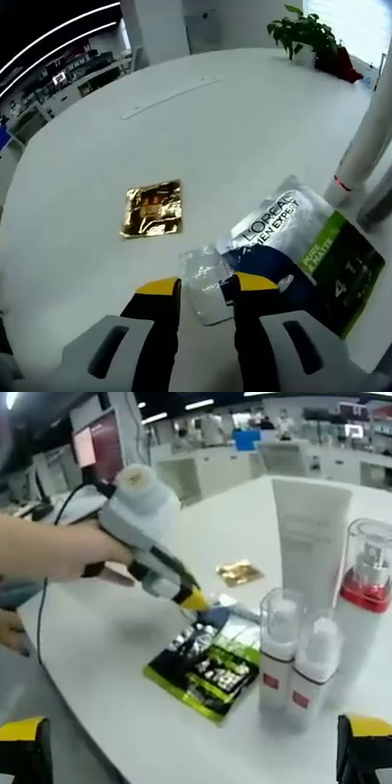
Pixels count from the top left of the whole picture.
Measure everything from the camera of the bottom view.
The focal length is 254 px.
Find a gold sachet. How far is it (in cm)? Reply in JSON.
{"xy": [236, 574], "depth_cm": 42.0}
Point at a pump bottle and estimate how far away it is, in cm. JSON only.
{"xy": [367, 590], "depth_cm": 13.5}
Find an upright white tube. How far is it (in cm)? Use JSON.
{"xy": [311, 537], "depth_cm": 15.9}
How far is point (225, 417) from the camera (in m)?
3.811
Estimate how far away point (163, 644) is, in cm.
32.4
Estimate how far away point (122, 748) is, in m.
0.217
